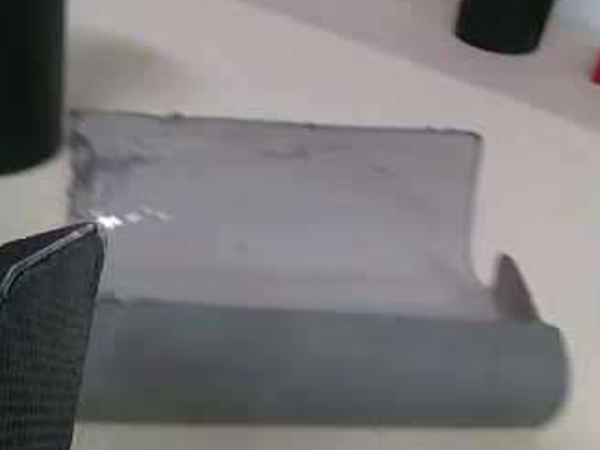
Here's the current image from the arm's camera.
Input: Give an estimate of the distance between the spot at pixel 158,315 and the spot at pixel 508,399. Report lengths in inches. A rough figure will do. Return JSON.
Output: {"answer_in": 4}
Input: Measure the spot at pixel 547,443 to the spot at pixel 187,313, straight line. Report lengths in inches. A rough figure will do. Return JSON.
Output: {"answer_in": 4}
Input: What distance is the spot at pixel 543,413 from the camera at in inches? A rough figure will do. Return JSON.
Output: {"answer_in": 8}
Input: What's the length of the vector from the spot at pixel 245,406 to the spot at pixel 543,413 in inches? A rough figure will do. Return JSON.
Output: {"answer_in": 3}
